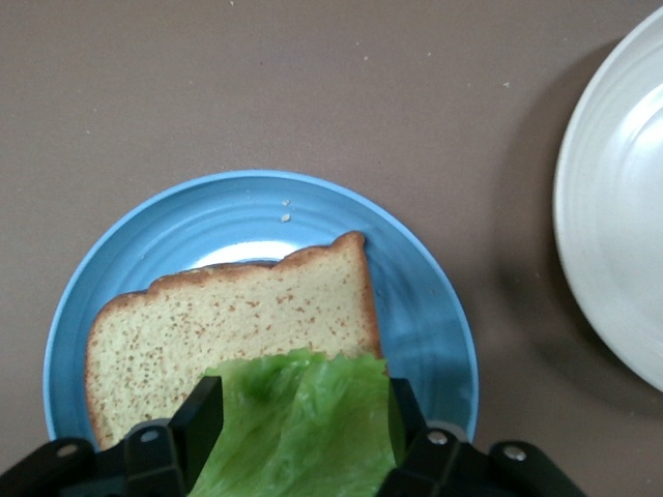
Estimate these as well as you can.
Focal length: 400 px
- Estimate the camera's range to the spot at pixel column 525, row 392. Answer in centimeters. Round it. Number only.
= 20
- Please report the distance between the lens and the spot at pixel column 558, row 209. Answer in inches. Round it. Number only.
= 7
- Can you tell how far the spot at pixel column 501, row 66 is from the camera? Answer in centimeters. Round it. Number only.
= 20
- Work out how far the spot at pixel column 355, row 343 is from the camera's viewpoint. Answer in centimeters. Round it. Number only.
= 19
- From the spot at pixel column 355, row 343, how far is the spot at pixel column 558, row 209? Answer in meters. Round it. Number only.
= 0.11
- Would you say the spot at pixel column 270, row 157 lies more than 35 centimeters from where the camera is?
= no
